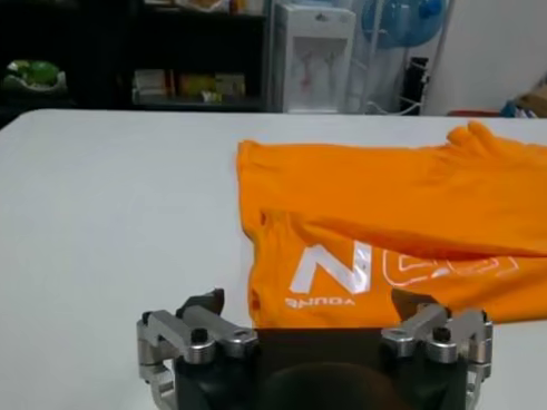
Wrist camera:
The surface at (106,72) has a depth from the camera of 113.0 centimeters.
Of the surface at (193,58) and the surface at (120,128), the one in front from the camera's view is the surface at (120,128).
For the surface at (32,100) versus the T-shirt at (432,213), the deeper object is the surface at (32,100).
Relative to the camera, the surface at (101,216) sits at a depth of 34.7 centimeters.
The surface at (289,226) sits 34.0 centimeters from the camera.
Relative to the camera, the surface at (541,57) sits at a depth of 212.0 centimeters.
